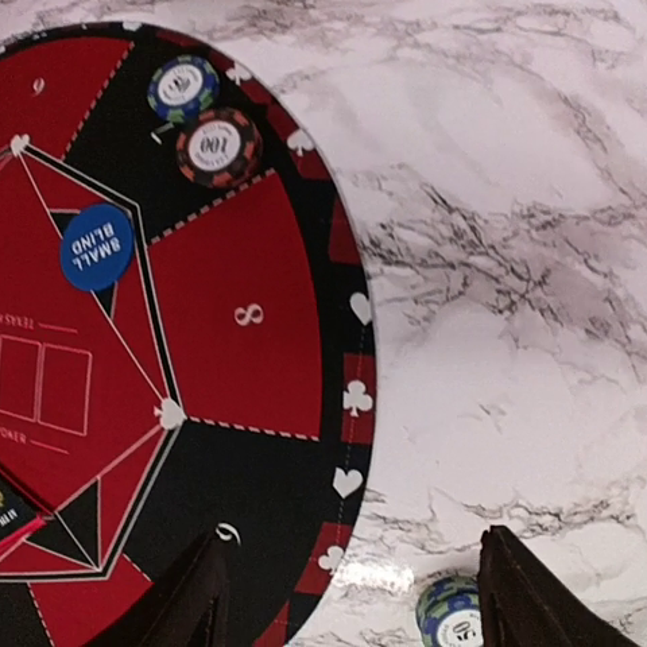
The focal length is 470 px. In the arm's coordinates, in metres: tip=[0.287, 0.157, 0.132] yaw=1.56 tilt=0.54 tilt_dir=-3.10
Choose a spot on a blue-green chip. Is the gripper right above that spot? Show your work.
Blue-green chip: pixel (452, 613)
Spot straight below the gripper: (360, 451)
Gap right in the picture ≈ 0.042 m
Gap up in the picture ≈ -0.077 m
Picture right, in the arm's axes = (cos(yaw), sin(yaw)) = (cos(1.56), sin(1.56)) = (0.011, 1.000)
Picture up, in the arm's axes = (-sin(yaw), cos(yaw)) = (-1.000, 0.011)
Move = gap right * picture right + gap up * picture up = 0.042 * (0.011, 1.000) + (-0.077) * (-1.000, 0.011) = (0.077, 0.041) m
Target = tip + move = (0.287, 0.157) + (0.077, 0.041) = (0.364, 0.198) m
Length of the move = sqrt(0.077^2 + 0.041^2) = 0.087 m
Lined up (within 0.02 m)? 0.087 >= 0.02, so no
